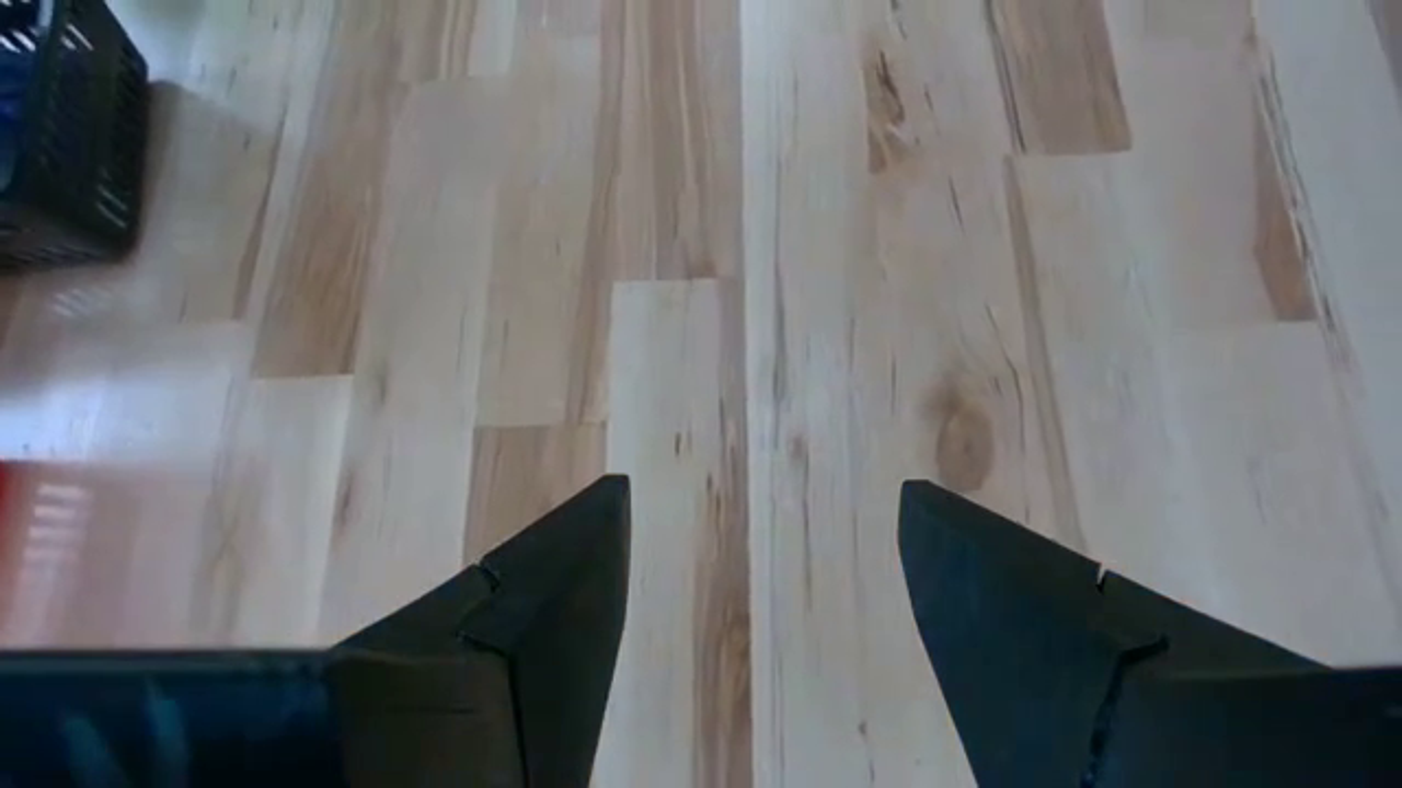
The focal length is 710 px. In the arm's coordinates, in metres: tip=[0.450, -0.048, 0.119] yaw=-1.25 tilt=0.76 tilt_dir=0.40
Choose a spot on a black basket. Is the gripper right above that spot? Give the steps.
Black basket: pixel (75, 110)
Going straight down, the gripper lands at: (770, 611)
Offset right in the image ≈ -0.229 m
Offset up in the image ≈ 0.160 m
Image right, in the arm's axes = (cos(yaw), sin(yaw)) = (cos(-1.25), sin(-1.25)) = (0.315, -0.949)
Image up, in the arm's axes = (-sin(yaw), cos(yaw)) = (0.949, 0.315)
Move = offset right · image right + offset up · image up = -0.229 · (0.315, -0.949) + 0.160 · (0.949, 0.315) = (0.080, 0.268) m
Target = tip + move = (0.450, -0.048) + (0.080, 0.268) = (0.530, 0.220) m
Distance to move = √(0.080² + 0.268²) = 0.280 m
Lined up (within 0.02 m)? 0.280 ≥ 0.02, so no
